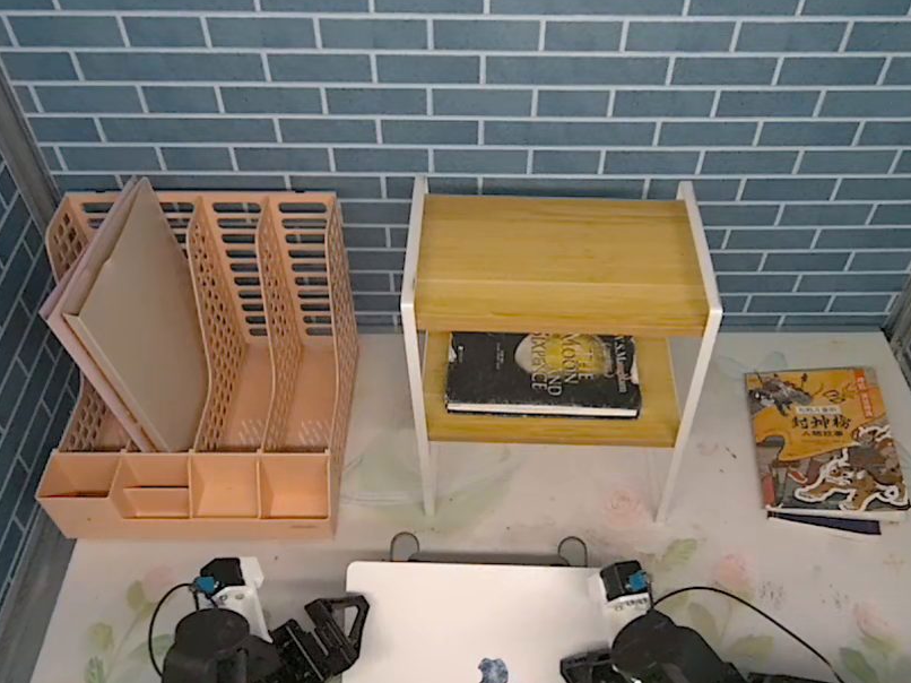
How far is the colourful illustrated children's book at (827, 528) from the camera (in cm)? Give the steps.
Edges: (772, 520), (882, 535)
Physical size ≈ 13.1 cm
Apparent size = √((882 - 772)² + (535 - 520)²) = 111 px
Focal length ≈ 830 px
Depth = focal length · physical size / apparent size = 830 · 13.1 / 111 = 98.0 cm
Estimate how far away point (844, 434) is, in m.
1.087
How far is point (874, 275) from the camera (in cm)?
119.0
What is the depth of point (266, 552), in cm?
99.5
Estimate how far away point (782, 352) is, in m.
1.227
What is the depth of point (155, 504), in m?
0.987
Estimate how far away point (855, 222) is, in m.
1.125
